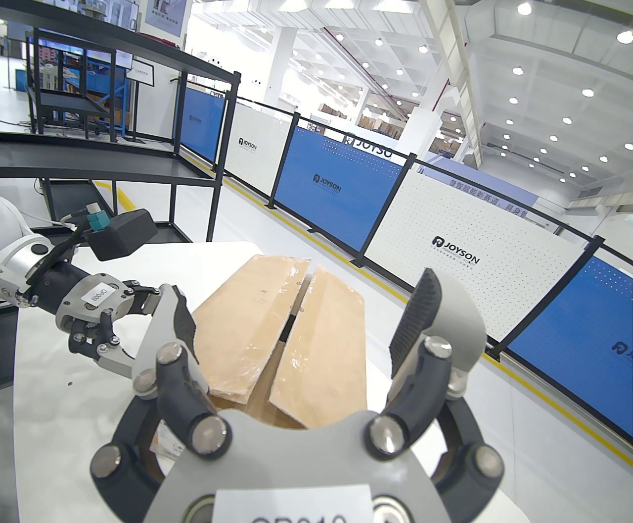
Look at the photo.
Q: Work out how far the surface at (63, 480) is from the camera's viewpoint. Reply in plain English.
A: Roughly 24.5 cm.
Q: Now find how far the surface at (343, 182) is from the surface at (60, 433). Reply in plain English.
A: approx 255.5 cm
Q: I'm trying to figure out if the surface at (82, 250) or the surface at (343, 182) is closer to the camera. Which? Reply in plain English.
A: It looks like the surface at (82, 250) is nearer.
